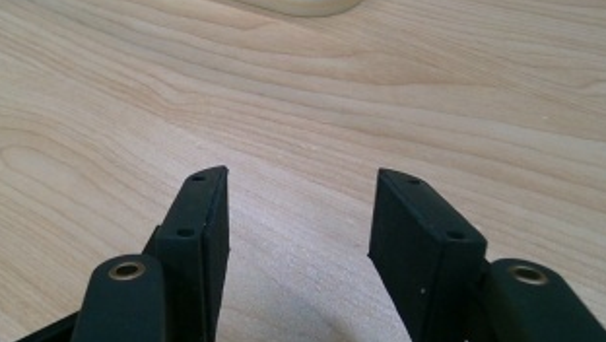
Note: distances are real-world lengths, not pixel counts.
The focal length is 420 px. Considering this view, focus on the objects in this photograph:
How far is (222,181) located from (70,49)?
6.21 inches

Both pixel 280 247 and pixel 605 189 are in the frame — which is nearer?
pixel 280 247

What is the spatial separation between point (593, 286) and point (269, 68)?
0.147 m

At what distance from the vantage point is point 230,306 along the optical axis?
0.126 meters

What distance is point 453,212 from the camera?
83 mm

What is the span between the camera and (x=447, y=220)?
80mm

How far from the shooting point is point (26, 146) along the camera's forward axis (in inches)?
6.41

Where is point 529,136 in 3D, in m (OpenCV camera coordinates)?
(0.089, -0.013, 0.176)

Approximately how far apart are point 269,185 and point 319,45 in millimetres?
88

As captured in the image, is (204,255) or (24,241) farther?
(24,241)

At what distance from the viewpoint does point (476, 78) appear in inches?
7.78

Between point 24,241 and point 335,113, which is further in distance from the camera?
point 335,113

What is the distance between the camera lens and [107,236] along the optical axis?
0.139 meters

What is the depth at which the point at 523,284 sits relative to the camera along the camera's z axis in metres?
0.069

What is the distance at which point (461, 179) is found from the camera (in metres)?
0.161

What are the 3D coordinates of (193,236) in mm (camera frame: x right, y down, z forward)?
(-19, 11, 72)

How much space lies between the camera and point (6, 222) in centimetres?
14.0

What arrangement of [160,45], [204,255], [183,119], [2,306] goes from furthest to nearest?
[160,45], [183,119], [2,306], [204,255]

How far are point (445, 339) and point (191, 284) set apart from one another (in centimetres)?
4.8

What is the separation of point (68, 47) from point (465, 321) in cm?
21.3

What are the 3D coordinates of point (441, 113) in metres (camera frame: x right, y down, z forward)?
(0.057, -0.024, 0.182)

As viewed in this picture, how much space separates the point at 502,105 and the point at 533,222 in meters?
0.058

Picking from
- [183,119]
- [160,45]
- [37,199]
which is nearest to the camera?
[37,199]
